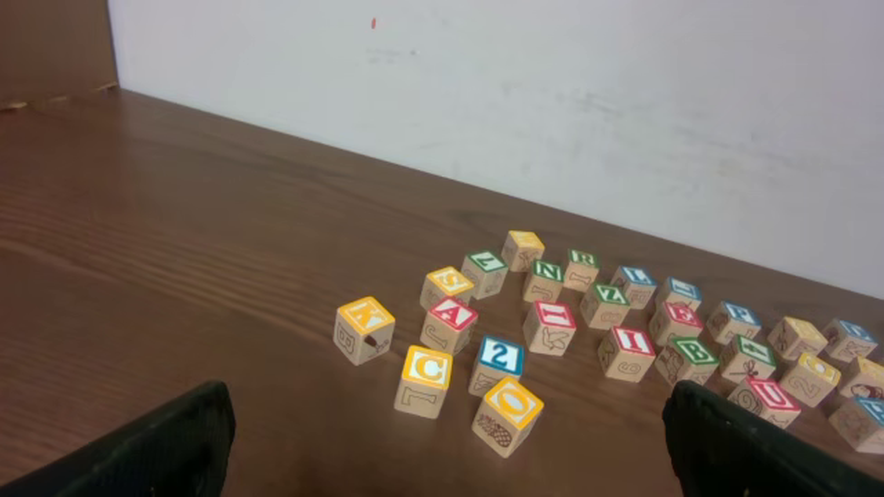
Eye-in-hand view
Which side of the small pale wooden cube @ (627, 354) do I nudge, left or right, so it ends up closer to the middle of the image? right
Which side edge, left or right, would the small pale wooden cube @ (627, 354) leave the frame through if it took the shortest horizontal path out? right
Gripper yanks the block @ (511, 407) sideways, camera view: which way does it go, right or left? left
